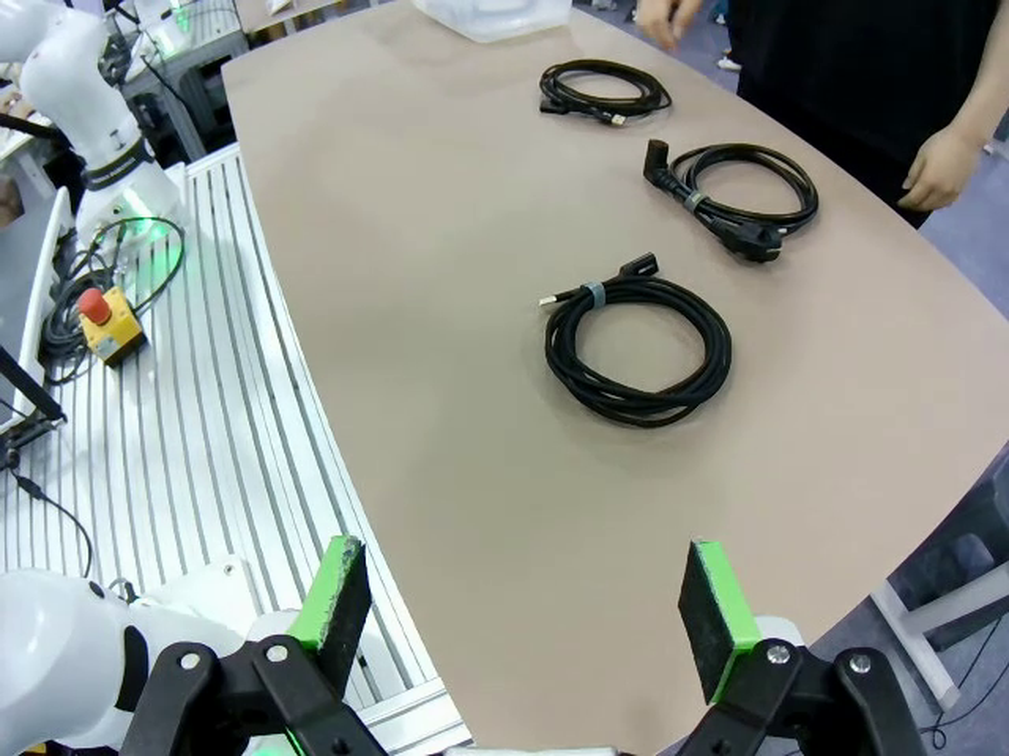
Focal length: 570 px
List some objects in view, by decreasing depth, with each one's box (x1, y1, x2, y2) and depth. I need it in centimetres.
coiled black cable: [39, 217, 186, 386], 67.4 cm
coiled black cable: [539, 58, 672, 126], 60.8 cm
coiled black cable: [643, 140, 818, 263], 43.7 cm
coiled black cable: [539, 254, 732, 428], 43.7 cm

